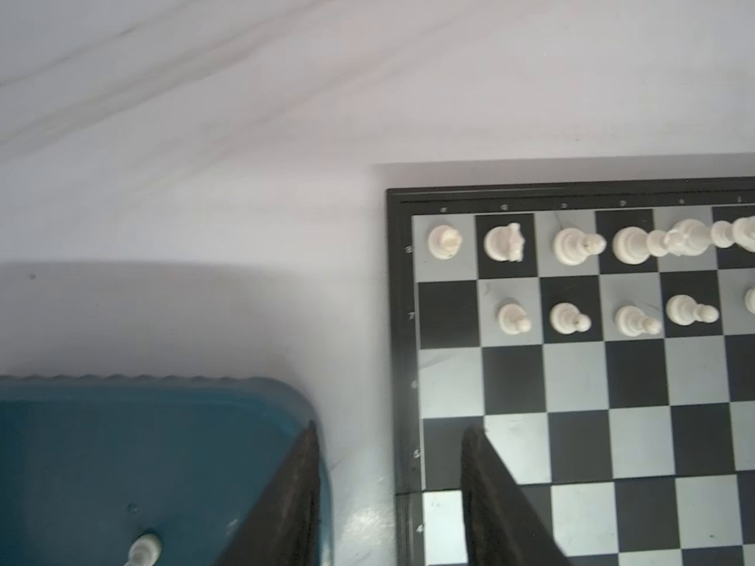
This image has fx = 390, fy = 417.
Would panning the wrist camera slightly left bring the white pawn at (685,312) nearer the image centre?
no
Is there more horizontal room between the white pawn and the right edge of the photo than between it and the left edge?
no
